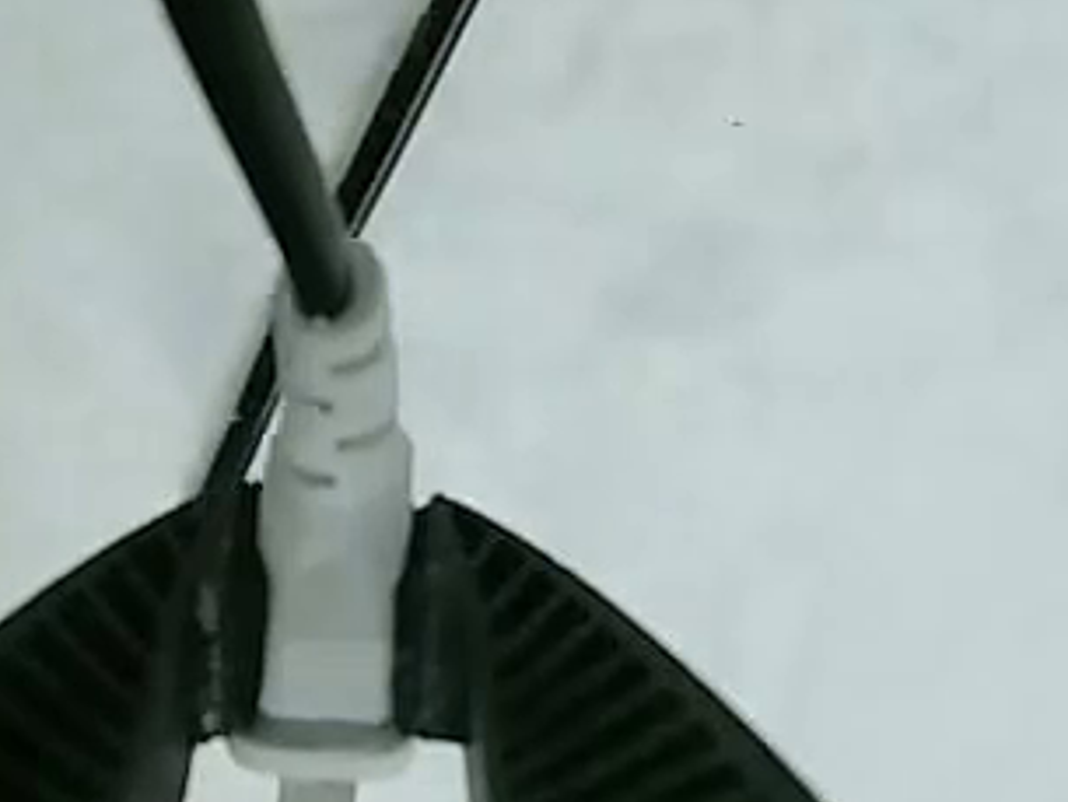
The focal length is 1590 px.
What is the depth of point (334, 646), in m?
0.125
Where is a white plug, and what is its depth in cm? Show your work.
Location: (341, 474)
Edge pixels: (260, 539), (407, 542)
Size in the image = √((407 - 260)² + (542 - 539)²) = 147 px
Physical size ≈ 1.2 cm
Distance from the camera = focal length × physical size / size in the image = 1590 × 1.2 / 147 = 13.0 cm
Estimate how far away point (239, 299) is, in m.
0.203
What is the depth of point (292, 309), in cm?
12.1
